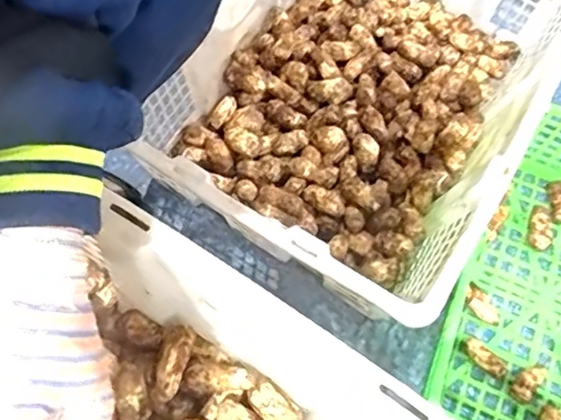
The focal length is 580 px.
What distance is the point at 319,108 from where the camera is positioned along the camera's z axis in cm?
67.5

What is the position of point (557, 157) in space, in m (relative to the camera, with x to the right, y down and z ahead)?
(0.311, -0.061, 0.651)

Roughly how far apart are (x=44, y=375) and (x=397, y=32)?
0.635m

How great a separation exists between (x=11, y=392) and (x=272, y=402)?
8.19 inches

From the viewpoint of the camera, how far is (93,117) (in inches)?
8.84

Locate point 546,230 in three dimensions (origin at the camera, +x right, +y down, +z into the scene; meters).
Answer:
(0.285, 0.020, 0.632)

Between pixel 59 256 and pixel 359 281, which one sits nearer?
pixel 59 256

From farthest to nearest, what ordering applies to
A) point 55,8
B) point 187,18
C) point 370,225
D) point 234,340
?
1. point 370,225
2. point 234,340
3. point 187,18
4. point 55,8

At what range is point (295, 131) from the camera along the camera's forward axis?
649 millimetres

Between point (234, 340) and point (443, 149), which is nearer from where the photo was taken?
point (234, 340)

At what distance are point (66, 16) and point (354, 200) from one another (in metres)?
0.448

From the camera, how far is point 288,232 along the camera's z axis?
1.559 ft

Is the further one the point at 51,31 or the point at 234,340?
the point at 234,340

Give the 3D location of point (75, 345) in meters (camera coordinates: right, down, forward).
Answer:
(-0.075, 0.048, 0.219)

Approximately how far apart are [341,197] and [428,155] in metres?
0.114

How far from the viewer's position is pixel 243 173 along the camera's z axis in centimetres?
63.7

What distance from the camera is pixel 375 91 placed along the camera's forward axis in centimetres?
66.8

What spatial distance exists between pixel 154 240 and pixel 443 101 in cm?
46.3

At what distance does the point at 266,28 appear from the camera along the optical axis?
712 mm

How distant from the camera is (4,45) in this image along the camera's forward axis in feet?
0.692

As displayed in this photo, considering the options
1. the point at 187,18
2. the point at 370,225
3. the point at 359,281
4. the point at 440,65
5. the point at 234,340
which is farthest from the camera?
the point at 440,65

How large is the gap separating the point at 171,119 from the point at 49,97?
42.5 cm

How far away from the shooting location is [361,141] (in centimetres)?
65.2
